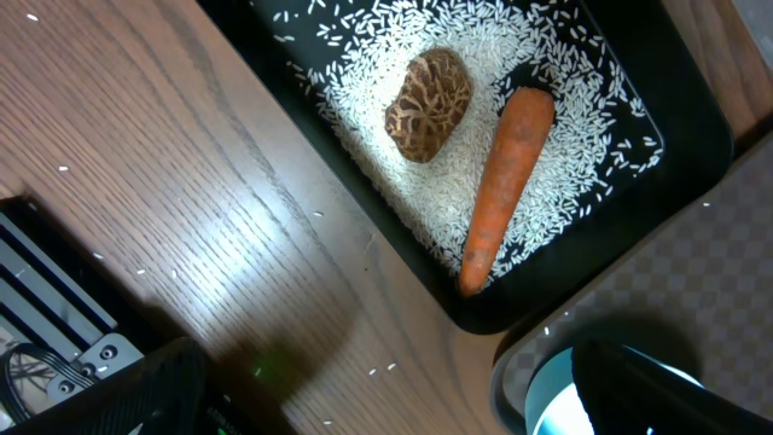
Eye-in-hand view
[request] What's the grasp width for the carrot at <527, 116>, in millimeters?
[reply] ~25 mm
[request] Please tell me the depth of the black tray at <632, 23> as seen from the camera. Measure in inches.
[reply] ~8.6 in
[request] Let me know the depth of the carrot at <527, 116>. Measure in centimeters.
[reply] ~22.1 cm
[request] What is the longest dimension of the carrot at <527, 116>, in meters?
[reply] ~0.135 m
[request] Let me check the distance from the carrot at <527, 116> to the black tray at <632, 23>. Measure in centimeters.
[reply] ~7.9 cm
